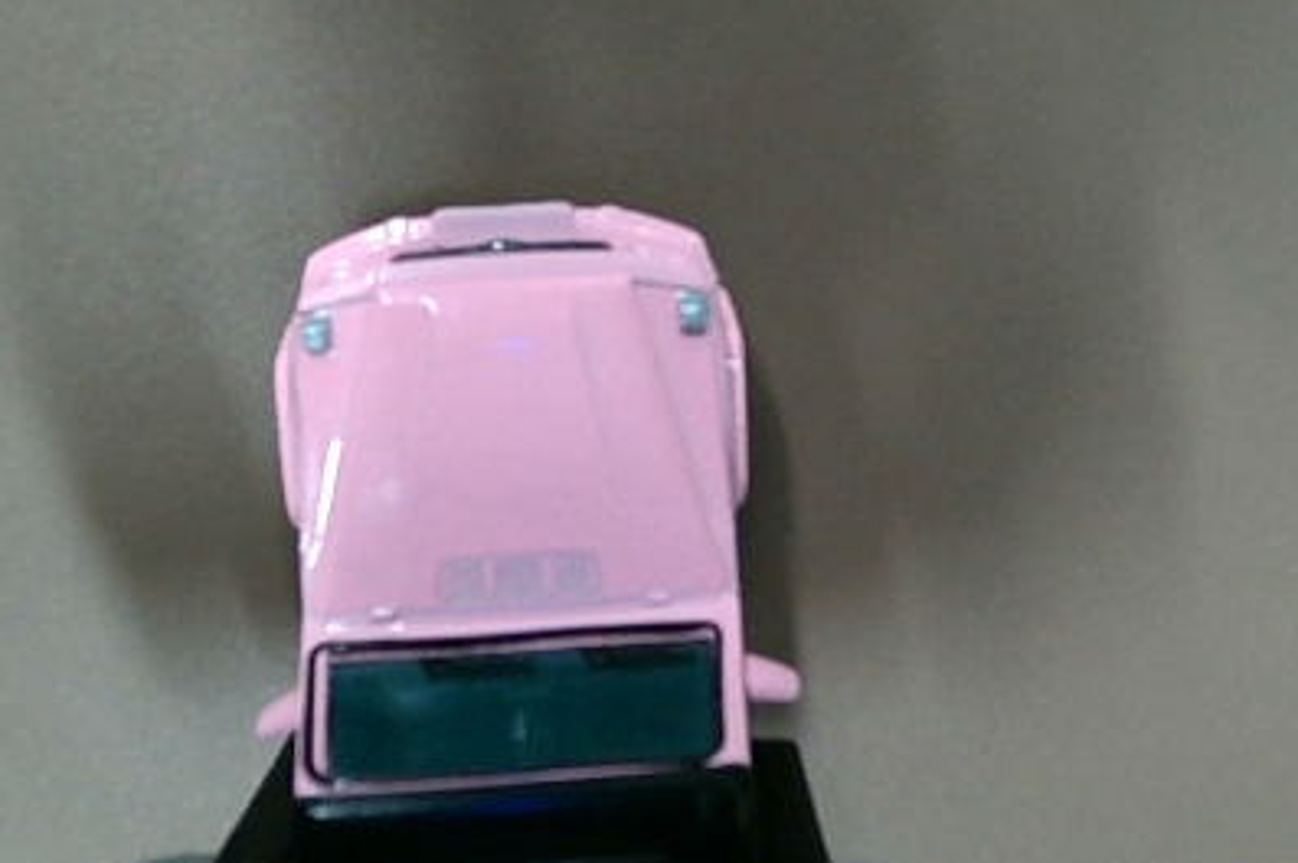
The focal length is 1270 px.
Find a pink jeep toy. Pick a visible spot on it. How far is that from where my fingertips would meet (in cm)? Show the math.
Where the fingertips would meet: at (552, 802), depth ≈ 16.4 cm
Pink jeep toy: at (508, 384), depth ≈ 13.6 cm
Ahead = object depth − fingertip depth = 13.6 − 16.4 = -2.8 cm
Right of the fingertips ≈ -0.3 cm
Down from the fingertips ≈ -5.5 cm
Distance = √(ahead² + right² + down²) = √((-2.8)² + (-0.3)² + (-5.5)²) = 6.2 cm
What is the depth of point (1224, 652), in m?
0.181
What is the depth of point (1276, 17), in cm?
16.6
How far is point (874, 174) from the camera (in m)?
0.167
